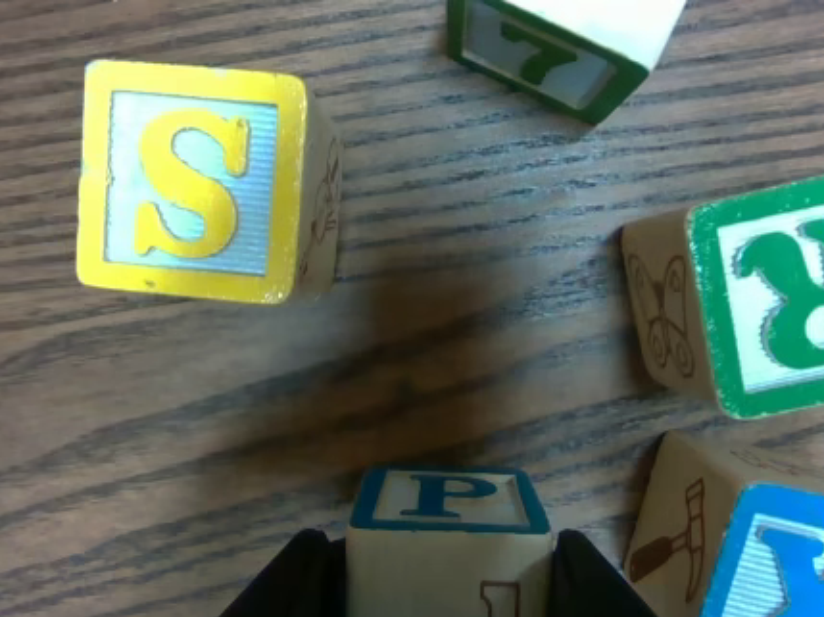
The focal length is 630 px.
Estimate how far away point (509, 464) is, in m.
0.12
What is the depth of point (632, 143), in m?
0.11
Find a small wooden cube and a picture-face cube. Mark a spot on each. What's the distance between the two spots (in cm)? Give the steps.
Small wooden cube: pixel (782, 567), depth ≈ 8.5 cm
Picture-face cube: pixel (212, 160), depth ≈ 8.1 cm
Offset in the image plane ≈ 9.4 cm
Depth offset = 8.5 - 8.1 = 0.4 cm
Distance = √(offset in the image plane² + depth offset²) = √(9.4² + 0.4²) = 9.4 cm
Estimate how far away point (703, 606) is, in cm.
8.6
